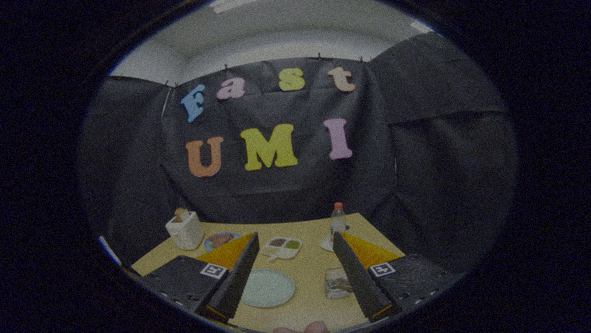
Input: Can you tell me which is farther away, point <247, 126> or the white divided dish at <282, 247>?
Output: point <247, 126>
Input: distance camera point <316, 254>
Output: 49.7 centimetres
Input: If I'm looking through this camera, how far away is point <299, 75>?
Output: 89.0 centimetres
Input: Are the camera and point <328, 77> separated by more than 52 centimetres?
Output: yes
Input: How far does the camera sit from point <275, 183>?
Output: 95.3 centimetres
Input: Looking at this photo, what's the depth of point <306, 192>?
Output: 97.9 centimetres
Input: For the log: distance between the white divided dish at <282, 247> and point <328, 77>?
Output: 128.9 centimetres
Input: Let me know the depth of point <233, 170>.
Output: 90.6 centimetres
